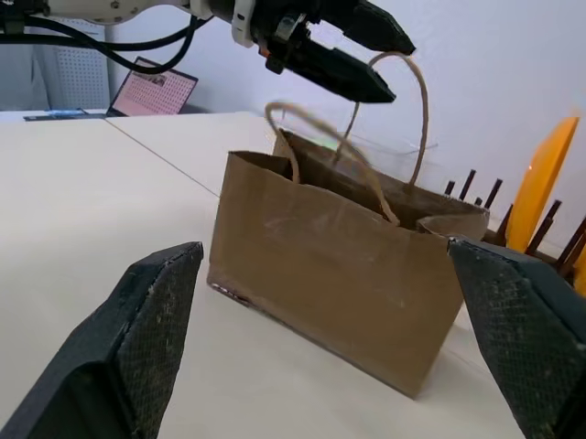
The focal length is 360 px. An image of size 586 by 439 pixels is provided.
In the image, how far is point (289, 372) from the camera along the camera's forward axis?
0.851 ft

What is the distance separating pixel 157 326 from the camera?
0.072 m

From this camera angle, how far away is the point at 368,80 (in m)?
0.218

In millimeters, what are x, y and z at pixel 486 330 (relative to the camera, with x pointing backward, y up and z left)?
(-83, -26, -46)

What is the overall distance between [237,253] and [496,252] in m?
0.242

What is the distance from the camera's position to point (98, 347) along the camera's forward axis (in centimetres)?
5.9

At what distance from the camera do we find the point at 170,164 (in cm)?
53.8

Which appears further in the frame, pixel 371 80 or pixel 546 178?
pixel 546 178

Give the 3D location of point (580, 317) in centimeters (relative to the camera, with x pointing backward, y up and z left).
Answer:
(-6.1, -1.7, -5.0)

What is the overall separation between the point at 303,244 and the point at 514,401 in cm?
20.5

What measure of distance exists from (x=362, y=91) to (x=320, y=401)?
20.7cm

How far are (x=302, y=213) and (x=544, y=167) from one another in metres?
0.284

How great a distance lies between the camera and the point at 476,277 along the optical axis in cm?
8.7

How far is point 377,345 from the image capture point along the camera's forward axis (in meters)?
0.267

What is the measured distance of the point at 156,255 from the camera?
85 millimetres

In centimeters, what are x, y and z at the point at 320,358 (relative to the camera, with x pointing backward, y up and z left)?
(-27.3, -10.6, -2.4)

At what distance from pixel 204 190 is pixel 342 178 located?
22.6cm

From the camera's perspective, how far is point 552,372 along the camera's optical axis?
0.063 m

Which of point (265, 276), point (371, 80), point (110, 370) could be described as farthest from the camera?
point (265, 276)

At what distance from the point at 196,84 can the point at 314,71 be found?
870 millimetres

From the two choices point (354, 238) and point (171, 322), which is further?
point (354, 238)

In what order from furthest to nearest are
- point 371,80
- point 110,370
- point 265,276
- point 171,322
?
point 265,276
point 371,80
point 171,322
point 110,370

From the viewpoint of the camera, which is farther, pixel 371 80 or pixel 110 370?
pixel 371 80
